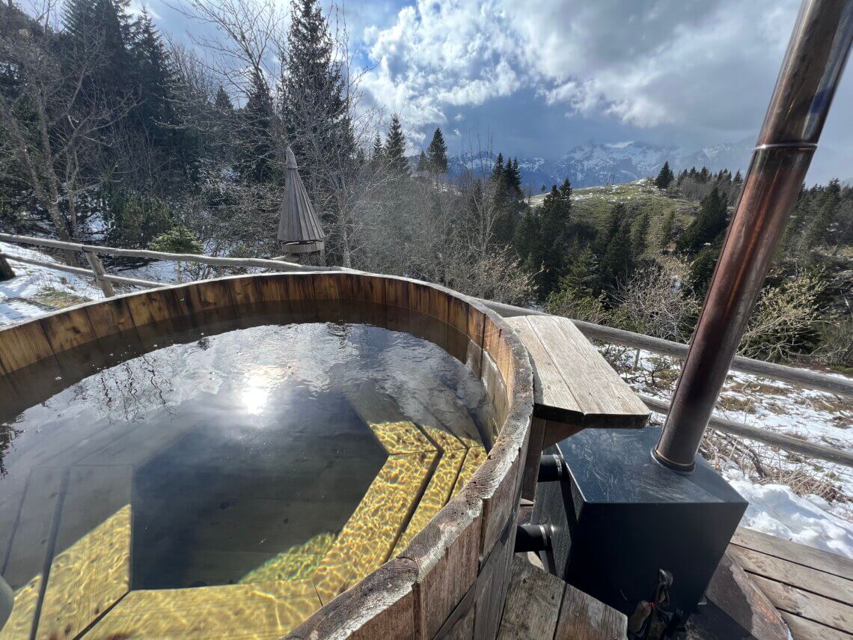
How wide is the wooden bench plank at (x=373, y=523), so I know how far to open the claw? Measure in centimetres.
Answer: 12.3 centimetres.
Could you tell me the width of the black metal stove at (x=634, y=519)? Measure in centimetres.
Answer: 51.0 centimetres.
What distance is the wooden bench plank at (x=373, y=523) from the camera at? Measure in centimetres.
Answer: 104.1 centimetres.
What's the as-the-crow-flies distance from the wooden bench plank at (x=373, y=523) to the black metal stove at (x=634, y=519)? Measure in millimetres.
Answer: 720 millimetres.
